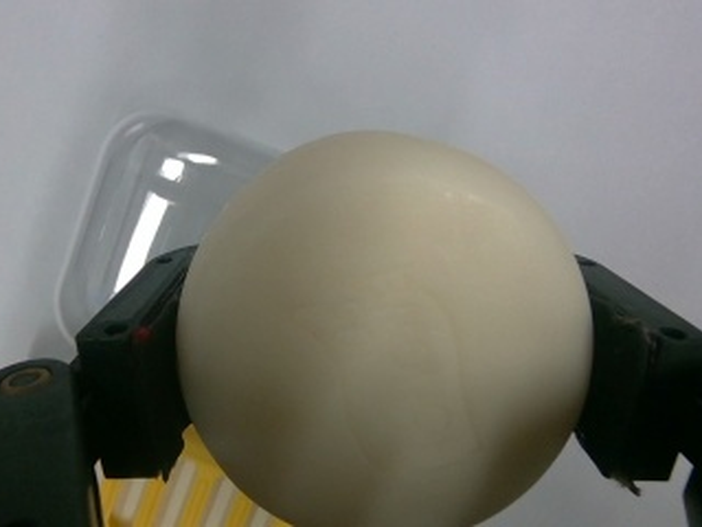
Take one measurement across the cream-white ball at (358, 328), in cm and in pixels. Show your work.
Real span ≈ 6.7 cm
Endpoints: (178, 328), (591, 328)
Apparent span = 591 - 178 = 413 px
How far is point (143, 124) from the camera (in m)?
0.187
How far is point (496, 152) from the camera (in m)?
0.179
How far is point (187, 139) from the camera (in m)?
0.186
